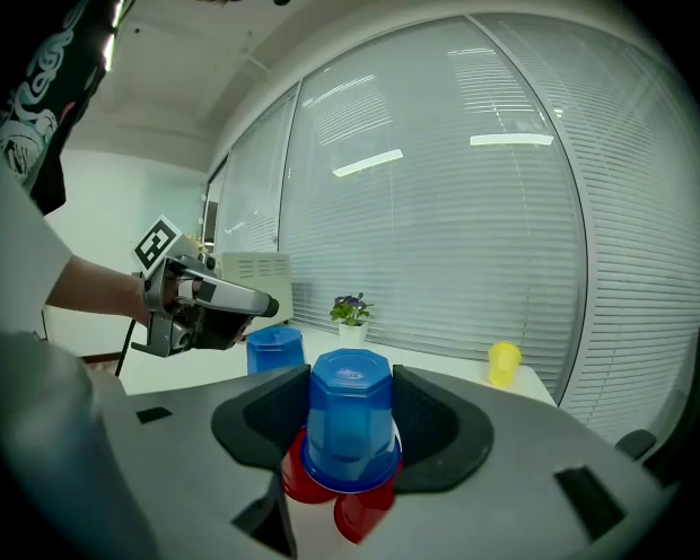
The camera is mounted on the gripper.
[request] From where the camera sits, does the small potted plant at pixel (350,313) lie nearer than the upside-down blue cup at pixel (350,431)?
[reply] no
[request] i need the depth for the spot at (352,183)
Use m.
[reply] 0.558 metres
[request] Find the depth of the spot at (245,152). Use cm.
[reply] 110.1 centimetres
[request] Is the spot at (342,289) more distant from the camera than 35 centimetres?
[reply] yes
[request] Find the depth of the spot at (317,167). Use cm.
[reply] 64.4 centimetres
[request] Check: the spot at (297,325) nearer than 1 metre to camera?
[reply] yes
